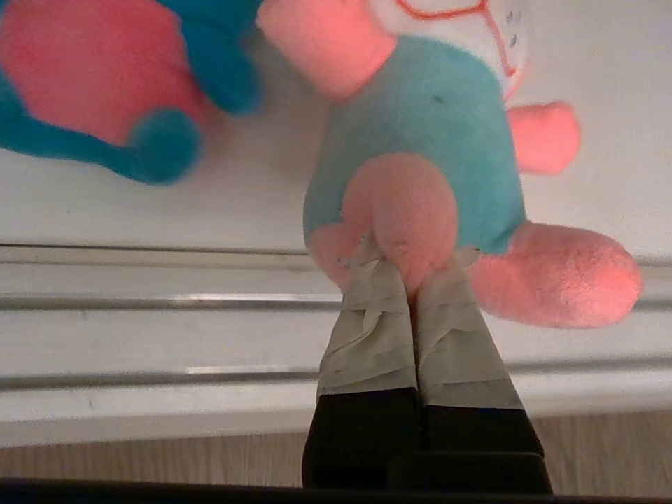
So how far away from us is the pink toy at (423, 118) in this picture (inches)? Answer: 6.1 inches.
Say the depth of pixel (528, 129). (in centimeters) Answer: 19.0 centimeters.
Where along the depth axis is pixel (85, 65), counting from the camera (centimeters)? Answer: 19.7 centimeters.
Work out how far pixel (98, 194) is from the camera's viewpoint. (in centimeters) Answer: 25.0 centimeters.
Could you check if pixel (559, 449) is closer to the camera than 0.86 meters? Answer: Yes.
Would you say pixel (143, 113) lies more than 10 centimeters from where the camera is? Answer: Yes.
